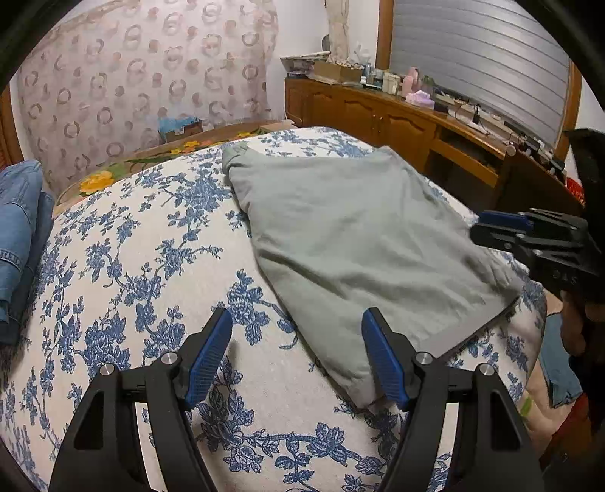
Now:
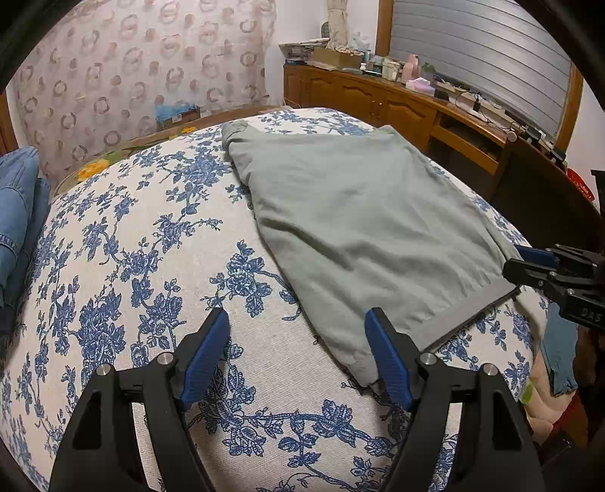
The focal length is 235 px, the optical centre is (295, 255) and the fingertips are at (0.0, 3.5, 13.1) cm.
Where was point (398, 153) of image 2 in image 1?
[396, 175]
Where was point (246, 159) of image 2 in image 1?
[246, 186]
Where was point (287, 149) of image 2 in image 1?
[286, 175]
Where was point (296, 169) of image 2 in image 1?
[295, 197]
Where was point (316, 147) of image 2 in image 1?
[315, 172]
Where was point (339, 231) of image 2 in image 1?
[335, 262]
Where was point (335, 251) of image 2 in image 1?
[331, 282]
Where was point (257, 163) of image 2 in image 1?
[256, 191]
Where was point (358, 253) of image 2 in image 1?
[353, 283]
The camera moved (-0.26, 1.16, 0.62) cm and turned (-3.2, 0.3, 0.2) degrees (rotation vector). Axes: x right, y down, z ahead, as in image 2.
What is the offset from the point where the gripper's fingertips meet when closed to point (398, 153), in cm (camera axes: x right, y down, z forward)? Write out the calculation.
In image 1: (396, 175)
Lens distortion: too large to triangulate
Depth by eye ≈ 27.0 cm
Right of the camera ≈ 13.7 cm
Down from the camera ≈ -13.6 cm
Offset = (right, down, depth) − fingertips = (13.7, -13.6, 27.0) − (0.0, 3.5, 13.1) = (13.7, -17.1, 13.9) cm
Between the fingers? no
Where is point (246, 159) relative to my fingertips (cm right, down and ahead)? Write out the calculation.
In image 1: (246, 186)
Lens distortion: too large to triangulate
Depth by eye ≈ 21.1 cm
Right of the camera ≈ -4.8 cm
Down from the camera ≈ -9.4 cm
Offset = (right, down, depth) − fingertips = (-4.8, -9.4, 21.1) − (0.0, 3.5, 13.1) = (-4.8, -12.9, 8.0) cm
Between the fingers? no
